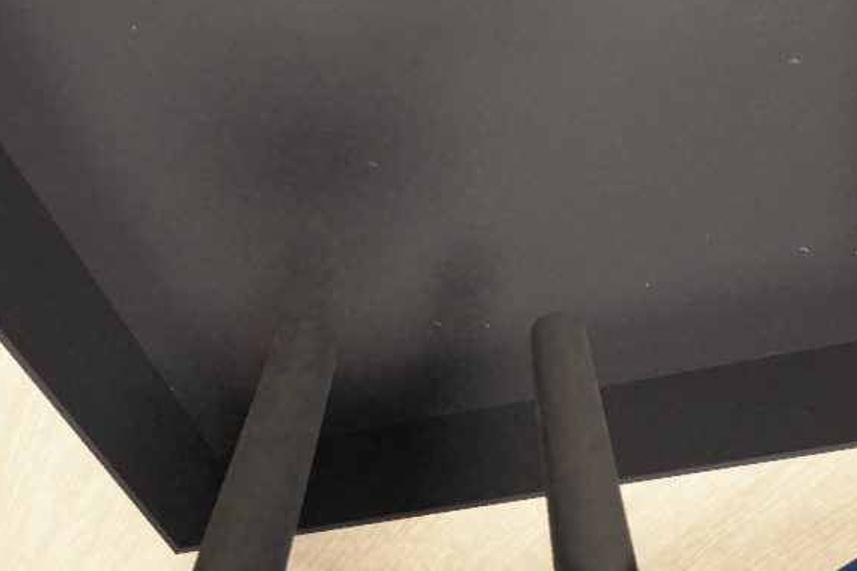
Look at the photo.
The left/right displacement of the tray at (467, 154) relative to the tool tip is 0.7 cm right.
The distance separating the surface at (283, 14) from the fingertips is 11.9 cm.
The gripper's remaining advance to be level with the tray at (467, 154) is 10.0 cm.
